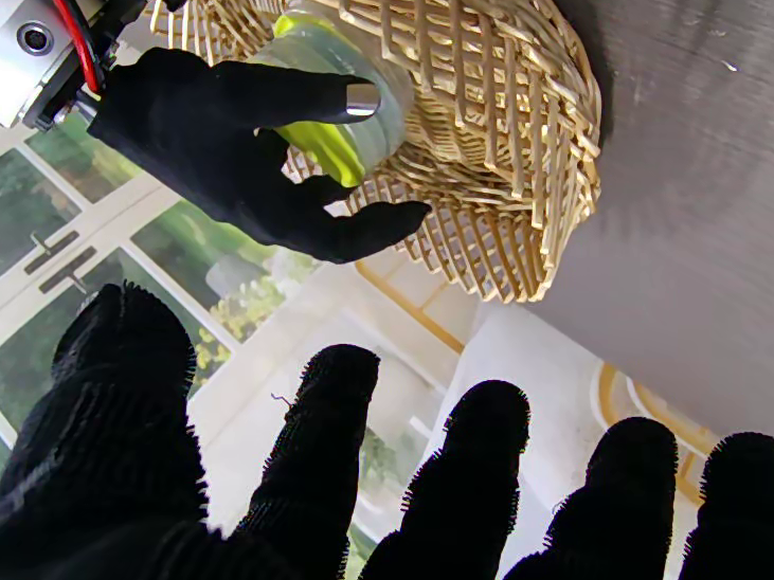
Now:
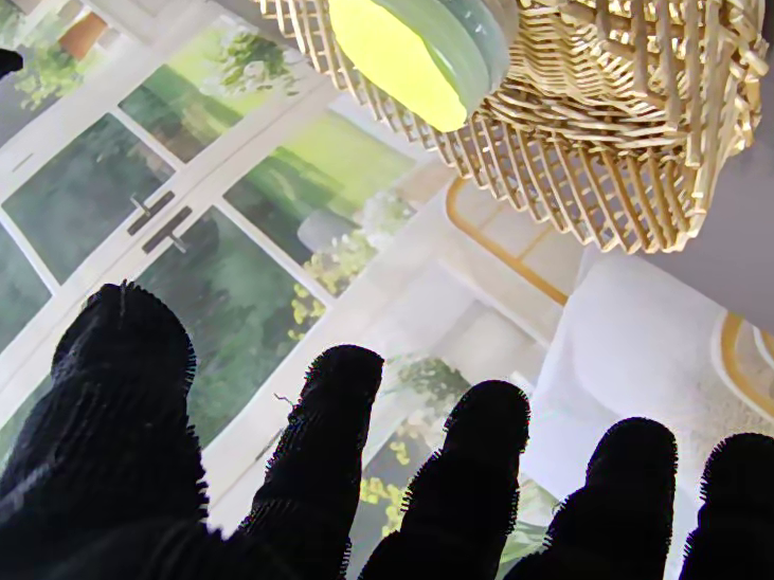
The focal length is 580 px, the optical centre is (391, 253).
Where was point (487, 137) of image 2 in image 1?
[388, 194]
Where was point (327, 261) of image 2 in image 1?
[234, 307]
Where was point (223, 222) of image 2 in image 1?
[129, 264]
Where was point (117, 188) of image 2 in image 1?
[16, 226]
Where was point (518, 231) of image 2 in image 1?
[419, 282]
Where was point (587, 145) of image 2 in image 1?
[473, 206]
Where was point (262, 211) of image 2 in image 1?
[169, 254]
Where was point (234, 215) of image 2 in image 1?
[141, 257]
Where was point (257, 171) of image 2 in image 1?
[168, 215]
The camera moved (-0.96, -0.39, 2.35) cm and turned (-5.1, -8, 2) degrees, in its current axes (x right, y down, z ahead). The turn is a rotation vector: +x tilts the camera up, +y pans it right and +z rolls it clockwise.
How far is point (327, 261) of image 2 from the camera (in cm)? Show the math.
Match in image 1: (234, 307)
Lens distortion: small
With the camera's turn undone = (234, 307) rotated by (5.1, 8, -2) degrees = (320, 258)
Parallax in x = 320 - 327 = -7 px, too small to triangulate
Depth by eye ≈ 62.4 cm
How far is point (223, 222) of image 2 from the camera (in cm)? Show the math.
Match in image 1: (129, 264)
Lens distortion: small
With the camera's turn undone = (129, 264) rotated by (5.1, 8, -2) degrees = (221, 220)
Parallax in x = 221 - 223 = -2 px, too small to triangulate
Depth by eye ≈ 69.3 cm
